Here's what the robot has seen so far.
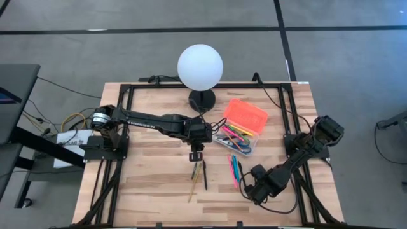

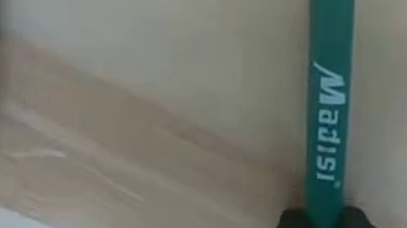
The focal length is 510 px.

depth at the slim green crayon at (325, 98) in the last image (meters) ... 0.088
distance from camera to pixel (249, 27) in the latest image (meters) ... 0.090
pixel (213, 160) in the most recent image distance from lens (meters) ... 0.100
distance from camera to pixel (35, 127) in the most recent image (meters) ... 0.100
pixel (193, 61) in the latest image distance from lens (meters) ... 0.093
